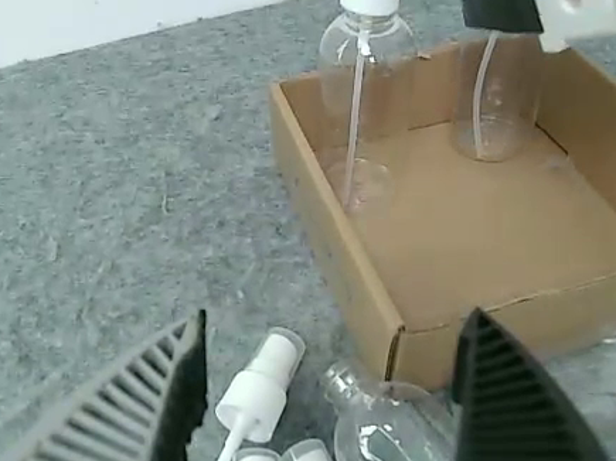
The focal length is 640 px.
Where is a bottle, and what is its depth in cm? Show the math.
Pixel: (368, 53)
Opposite edges: (320, 45), (415, 45)
Apparent span = 415 − 320 = 95 px
True span ≈ 3.9 cm
Distance = focal length × true span / apparent span = 640 × 3.9 / 95 = 26.3 cm
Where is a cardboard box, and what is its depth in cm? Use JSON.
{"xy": [585, 229], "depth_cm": 28.9}
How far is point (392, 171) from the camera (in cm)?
31.6
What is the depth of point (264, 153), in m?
0.323
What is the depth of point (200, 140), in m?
0.333
